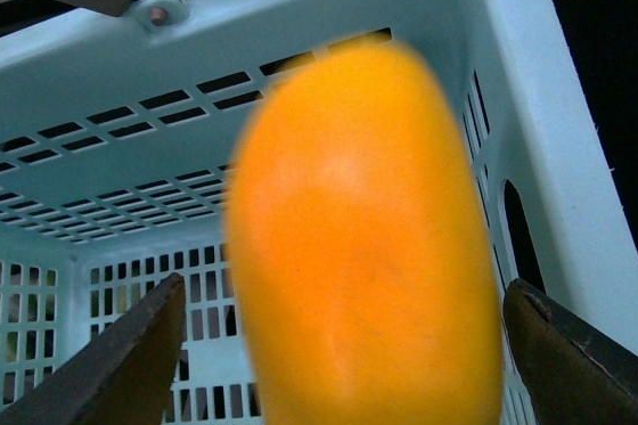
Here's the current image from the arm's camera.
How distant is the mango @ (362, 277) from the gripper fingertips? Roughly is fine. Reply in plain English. The fingertips are 13 millimetres from the mango @ (362, 277).
